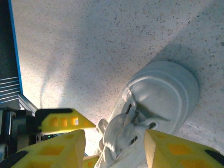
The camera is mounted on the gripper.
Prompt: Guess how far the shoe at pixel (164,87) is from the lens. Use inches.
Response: Around 6.0 inches.

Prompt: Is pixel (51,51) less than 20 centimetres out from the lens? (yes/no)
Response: No.

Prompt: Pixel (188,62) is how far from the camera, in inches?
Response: Around 6.9 inches.

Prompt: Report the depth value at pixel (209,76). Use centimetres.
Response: Around 16.5 centimetres.

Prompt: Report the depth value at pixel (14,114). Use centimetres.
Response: Around 15.0 centimetres.

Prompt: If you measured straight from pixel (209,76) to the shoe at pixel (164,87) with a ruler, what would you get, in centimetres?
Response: Around 6.3 centimetres.

